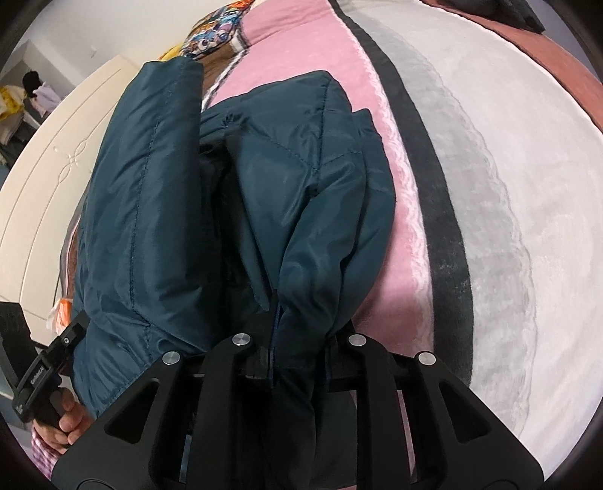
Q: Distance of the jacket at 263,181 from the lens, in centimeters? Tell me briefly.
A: 10.9cm.
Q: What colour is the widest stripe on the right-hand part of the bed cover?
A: The widest stripe there is white.
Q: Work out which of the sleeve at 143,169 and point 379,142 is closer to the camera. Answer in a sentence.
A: It's the sleeve at 143,169.
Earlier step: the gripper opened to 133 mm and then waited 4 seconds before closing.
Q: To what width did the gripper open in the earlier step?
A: The gripper opened to 133 mm.
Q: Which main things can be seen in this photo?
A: A dark teal jacket, a striped bed cover, a cream headboard, a black gripper and part of a person's hand are in view.
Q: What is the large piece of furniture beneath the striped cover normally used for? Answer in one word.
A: Sleeping
